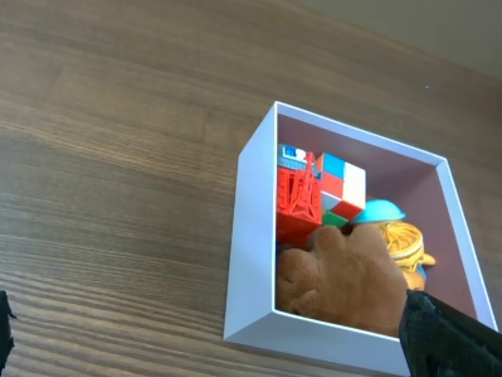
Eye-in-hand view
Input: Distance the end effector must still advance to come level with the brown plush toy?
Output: 0.173 meters.
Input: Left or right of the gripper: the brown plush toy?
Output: Right.
